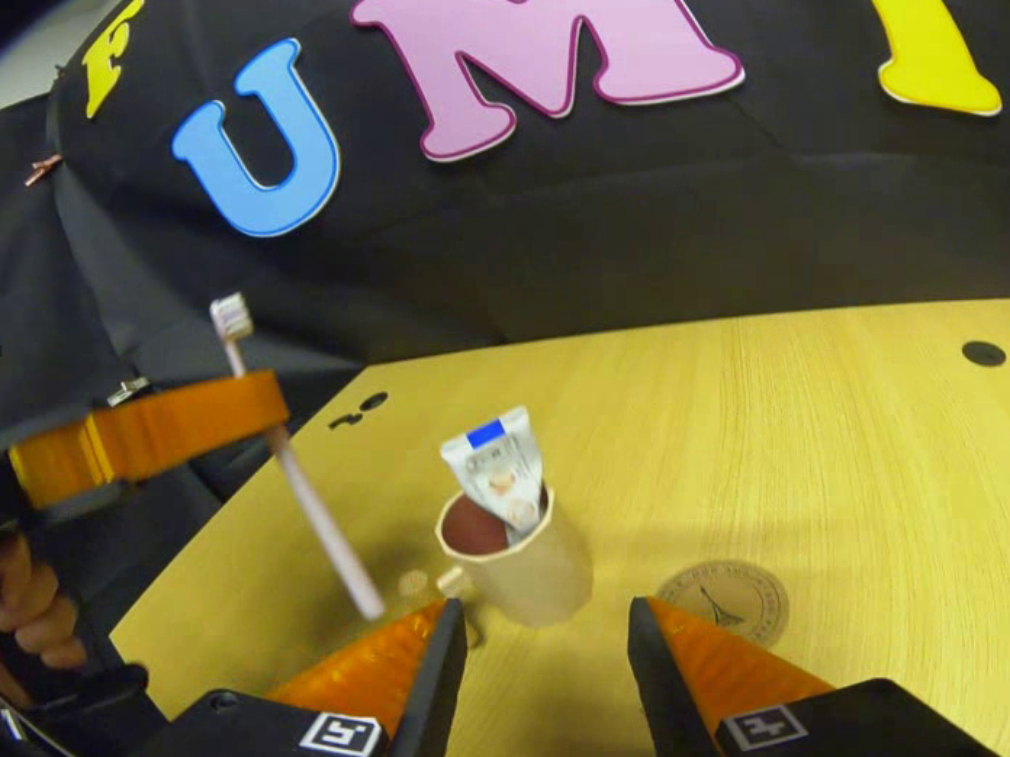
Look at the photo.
**Question:** Estimate the toothpaste tube's real width, not how big it looks in the image. Report lengths in centimetres.
**Answer:** 4.5

**Question:** Report the depth value at the beige cup. Report lengths in centimetres.
**Answer:** 26.4

